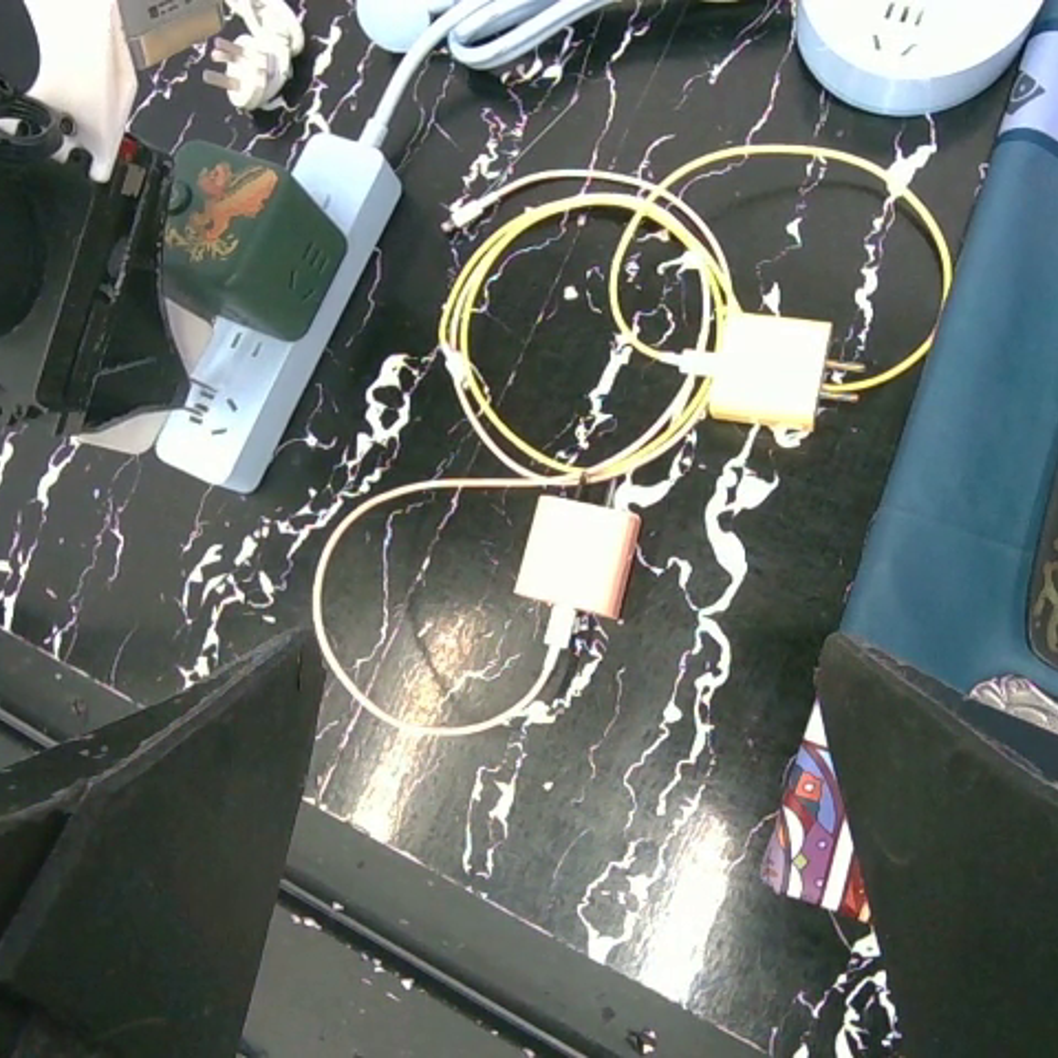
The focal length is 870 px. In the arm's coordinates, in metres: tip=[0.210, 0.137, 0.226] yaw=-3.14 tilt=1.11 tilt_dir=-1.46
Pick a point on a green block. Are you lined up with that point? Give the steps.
Green block: pixel (243, 221)
Going straight down, the gripper lands at: (690, 699)
Error right in the picture ≈ -0.158 m
Error up in the picture ≈ 0.183 m
Picture right, in the arm's axes = (cos(yaw), sin(yaw)) = (cos(-3.14), sin(-3.14)) = (-1.000, -0.002)
Picture up, in the arm's axes = (-sin(yaw), cos(yaw)) = (0.002, -1.000)
Move = error right · picture right + error up · picture up = -0.158 · (-1.000, -0.002) + 0.183 · (0.002, -1.000) = (0.158, -0.183) m
New position = tip + move = (0.210, 0.137) + (0.158, -0.183) = (0.368, -0.046) m
Distance to move = √(0.158² + (-0.183)²) = 0.242 m
Lined up (within 0.02 m)? 0.242 ≥ 0.02, so no
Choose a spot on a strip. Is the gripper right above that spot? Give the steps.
Strip: pixel (272, 364)
Going straight down, the gripper lands at: (690, 699)
Error right in the picture ≈ -0.180 m
Error up in the picture ≈ 0.150 m
Picture right, in the arm's axes = (cos(yaw), sin(yaw)) = (cos(-3.14), sin(-3.14)) = (-1.000, -0.002)
Picture up, in the arm's axes = (-sin(yaw), cos(yaw)) = (0.002, -1.000)
Move = error right · picture right + error up · picture up = -0.180 · (-1.000, -0.002) + 0.150 · (0.002, -1.000) = (0.180, -0.150) m
New position = tip + move = (0.210, 0.137) + (0.180, -0.150) = (0.390, -0.013) m
Distance to move = √(0.180² + (-0.150)²) = 0.234 m
Lined up (within 0.02 m)? 0.234 ≥ 0.02, so no
